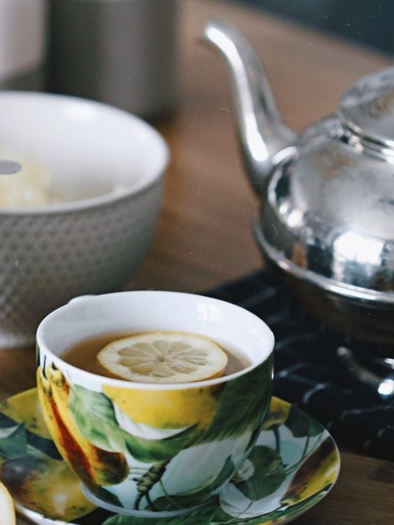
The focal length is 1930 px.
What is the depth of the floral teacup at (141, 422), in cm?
79.4
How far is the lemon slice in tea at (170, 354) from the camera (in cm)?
82.1
